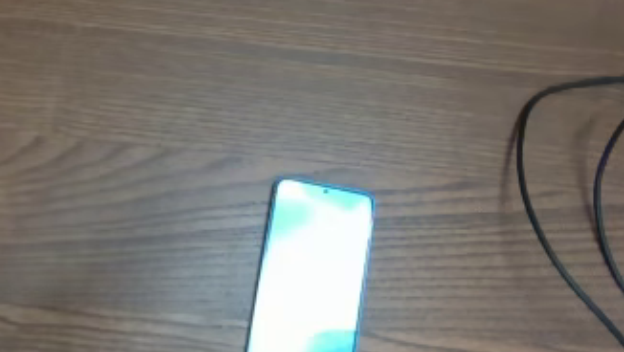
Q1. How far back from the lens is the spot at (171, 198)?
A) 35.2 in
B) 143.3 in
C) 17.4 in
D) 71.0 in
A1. C

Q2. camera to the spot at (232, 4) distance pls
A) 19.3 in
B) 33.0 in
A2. A

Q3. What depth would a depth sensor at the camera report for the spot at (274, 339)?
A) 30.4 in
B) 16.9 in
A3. B

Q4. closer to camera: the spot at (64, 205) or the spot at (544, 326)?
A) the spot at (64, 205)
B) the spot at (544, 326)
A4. A

